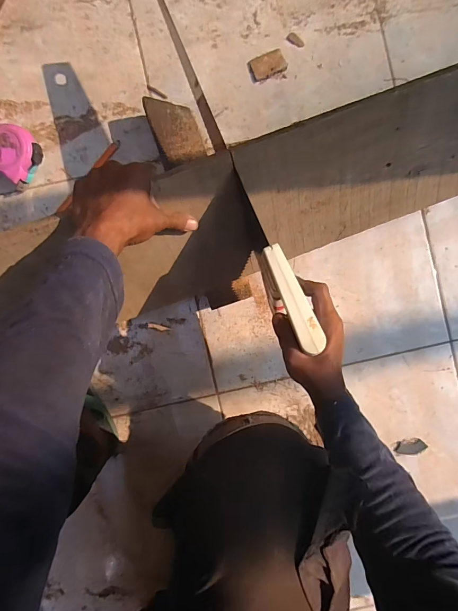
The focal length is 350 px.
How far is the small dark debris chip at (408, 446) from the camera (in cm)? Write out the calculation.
Opposite edges: (393, 450), (427, 445)
Actual size ≈ 5.7 cm
Size in pixels = √((427 - 393)² + (450 - 445)²) = 34 px
Distance from the camera = focal length · actual size / size in pixels = 350 · 5.7 / 34 = 58.7 cm
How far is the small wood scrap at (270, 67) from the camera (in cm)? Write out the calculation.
Opposite edges: (249, 73), (284, 58)
Actual size ≈ 6.3 cm
Size in pixels = √((284 - 249)² + (73 - 58)²) = 38 px
Distance from the camera = focal length · actual size / size in pixels = 350 · 6.3 / 38 = 58.0 cm
